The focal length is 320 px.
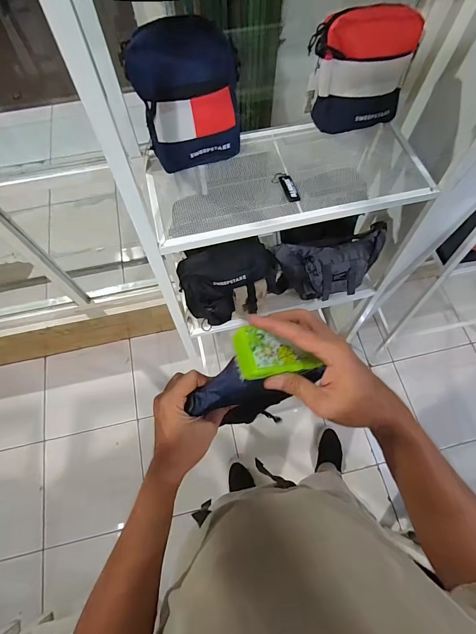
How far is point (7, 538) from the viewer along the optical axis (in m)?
1.235

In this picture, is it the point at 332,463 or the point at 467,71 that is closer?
the point at 467,71

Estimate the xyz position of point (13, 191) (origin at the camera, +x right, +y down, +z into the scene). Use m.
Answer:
(-1.254, -0.702, 1.786)

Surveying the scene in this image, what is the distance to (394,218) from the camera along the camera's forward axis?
0.861m

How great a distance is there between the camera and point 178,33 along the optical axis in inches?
19.76

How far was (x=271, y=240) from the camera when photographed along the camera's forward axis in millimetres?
960

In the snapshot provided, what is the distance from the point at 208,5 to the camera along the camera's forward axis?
787 mm

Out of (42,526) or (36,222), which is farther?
(36,222)

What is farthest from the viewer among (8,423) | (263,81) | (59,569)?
(8,423)

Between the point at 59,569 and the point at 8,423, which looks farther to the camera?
the point at 8,423

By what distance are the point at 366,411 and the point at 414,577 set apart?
136 mm

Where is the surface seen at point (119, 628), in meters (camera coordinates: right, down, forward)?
(-0.119, 0.313, 0.321)

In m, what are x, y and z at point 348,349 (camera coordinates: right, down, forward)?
(0.107, 0.032, 0.311)

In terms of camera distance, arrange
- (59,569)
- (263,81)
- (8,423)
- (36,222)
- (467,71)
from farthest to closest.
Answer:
(36,222) → (8,423) → (59,569) → (263,81) → (467,71)

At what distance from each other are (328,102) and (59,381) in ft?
4.852

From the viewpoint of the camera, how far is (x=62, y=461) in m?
1.332

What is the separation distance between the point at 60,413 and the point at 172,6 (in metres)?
1.468

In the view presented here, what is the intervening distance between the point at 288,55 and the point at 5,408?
1736mm

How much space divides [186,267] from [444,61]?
2.117 feet

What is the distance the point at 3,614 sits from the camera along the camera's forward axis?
1.144 meters

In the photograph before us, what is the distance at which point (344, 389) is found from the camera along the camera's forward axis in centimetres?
30.3

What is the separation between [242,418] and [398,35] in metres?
0.710

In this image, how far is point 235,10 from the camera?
2.689 feet
